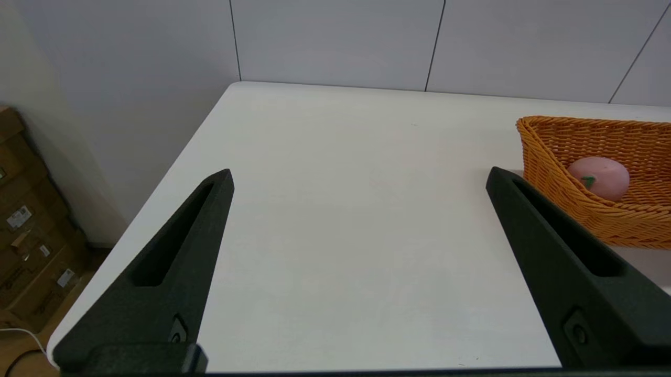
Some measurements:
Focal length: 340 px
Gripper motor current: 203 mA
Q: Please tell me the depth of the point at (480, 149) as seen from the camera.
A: about 54.9cm
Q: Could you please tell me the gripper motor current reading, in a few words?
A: 203 mA
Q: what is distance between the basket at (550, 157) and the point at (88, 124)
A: about 91.2cm
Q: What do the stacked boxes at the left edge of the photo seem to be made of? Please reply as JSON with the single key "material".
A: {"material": "cardboard"}
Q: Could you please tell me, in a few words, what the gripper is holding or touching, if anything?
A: Nothing; it's empty
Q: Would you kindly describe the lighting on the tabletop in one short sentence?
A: The tabletop is brightly and fairly evenly lit.
